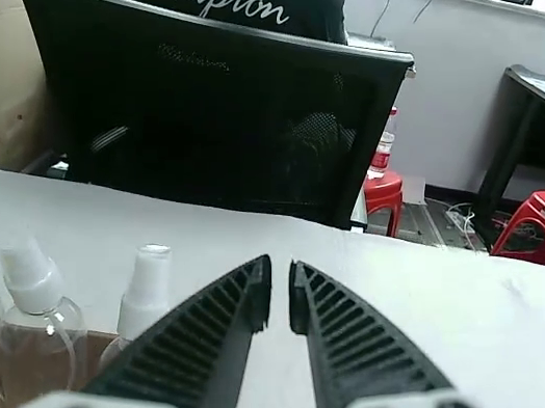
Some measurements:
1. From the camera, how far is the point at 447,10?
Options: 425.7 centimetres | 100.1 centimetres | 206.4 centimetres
206.4 centimetres
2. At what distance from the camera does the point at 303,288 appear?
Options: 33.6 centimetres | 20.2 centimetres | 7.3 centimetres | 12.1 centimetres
12.1 centimetres
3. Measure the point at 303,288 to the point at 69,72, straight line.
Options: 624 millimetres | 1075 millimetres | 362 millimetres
624 millimetres
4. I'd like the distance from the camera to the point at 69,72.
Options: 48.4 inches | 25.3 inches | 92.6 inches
25.3 inches
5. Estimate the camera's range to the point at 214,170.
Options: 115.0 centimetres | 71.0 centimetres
71.0 centimetres
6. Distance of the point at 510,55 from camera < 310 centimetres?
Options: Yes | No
Yes
